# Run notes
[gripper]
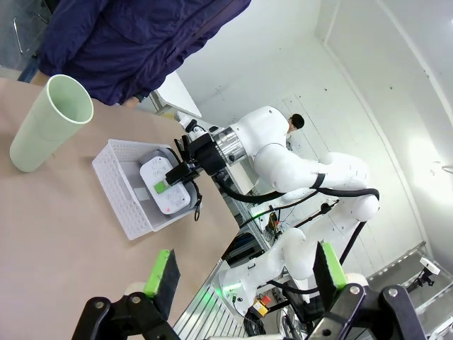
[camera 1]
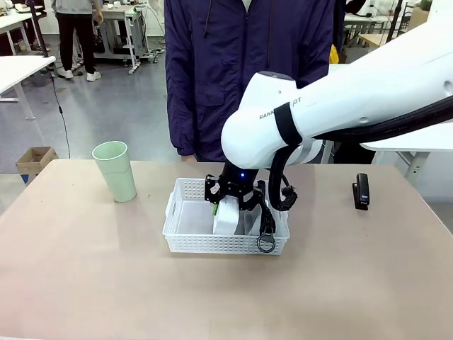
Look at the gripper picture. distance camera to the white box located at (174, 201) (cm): 58
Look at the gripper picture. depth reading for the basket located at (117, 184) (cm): 48
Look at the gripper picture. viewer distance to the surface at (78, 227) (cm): 39
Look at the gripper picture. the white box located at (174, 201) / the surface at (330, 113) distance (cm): 279
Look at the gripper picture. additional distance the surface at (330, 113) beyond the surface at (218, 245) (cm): 200
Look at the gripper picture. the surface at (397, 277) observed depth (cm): 251
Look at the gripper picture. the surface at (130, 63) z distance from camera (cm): 60
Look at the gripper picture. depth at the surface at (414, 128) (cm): 199
